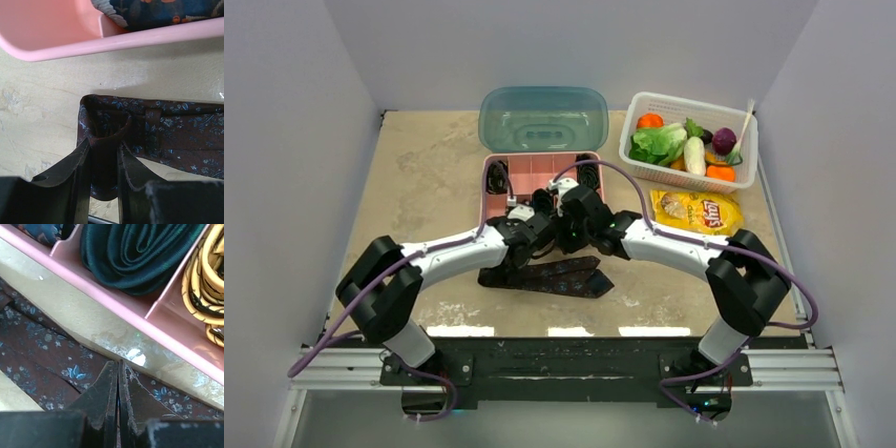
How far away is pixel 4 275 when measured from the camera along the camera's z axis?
9.43 inches

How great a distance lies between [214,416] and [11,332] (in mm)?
176

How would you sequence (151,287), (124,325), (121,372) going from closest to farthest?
1. (121,372)
2. (151,287)
3. (124,325)

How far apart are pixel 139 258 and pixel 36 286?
0.11m

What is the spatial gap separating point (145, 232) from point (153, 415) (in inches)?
4.85

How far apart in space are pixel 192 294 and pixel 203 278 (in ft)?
0.04

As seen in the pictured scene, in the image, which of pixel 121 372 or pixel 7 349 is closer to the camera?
pixel 121 372

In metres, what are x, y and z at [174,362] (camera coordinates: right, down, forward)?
(0.049, 0.020, 0.211)

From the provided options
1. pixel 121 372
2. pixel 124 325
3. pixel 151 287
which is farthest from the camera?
pixel 124 325

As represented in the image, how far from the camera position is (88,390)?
104mm

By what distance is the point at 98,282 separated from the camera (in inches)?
5.69

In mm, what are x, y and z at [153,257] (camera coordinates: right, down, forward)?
(23, -44, 150)

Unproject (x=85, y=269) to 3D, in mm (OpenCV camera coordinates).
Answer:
(-15, -37, 153)

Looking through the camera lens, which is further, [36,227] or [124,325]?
[124,325]

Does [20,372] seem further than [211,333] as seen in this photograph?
Yes

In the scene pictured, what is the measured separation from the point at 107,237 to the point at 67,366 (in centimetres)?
11.0

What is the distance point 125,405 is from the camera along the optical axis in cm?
8.9

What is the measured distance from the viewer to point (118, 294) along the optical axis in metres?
0.14

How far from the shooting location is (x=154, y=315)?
14.3 cm

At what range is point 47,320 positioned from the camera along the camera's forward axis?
229 mm

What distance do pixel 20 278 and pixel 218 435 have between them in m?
0.23

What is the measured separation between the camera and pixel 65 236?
14.4 centimetres

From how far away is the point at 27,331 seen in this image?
0.738ft
